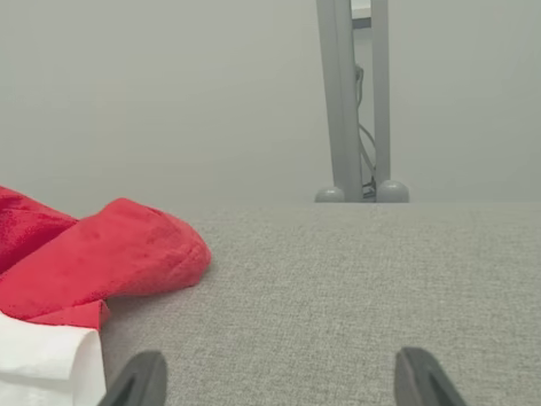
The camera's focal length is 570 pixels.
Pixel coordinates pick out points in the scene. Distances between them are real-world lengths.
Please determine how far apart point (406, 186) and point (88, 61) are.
414 millimeters
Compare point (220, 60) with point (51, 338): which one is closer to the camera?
point (51, 338)
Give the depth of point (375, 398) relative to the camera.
212 millimeters
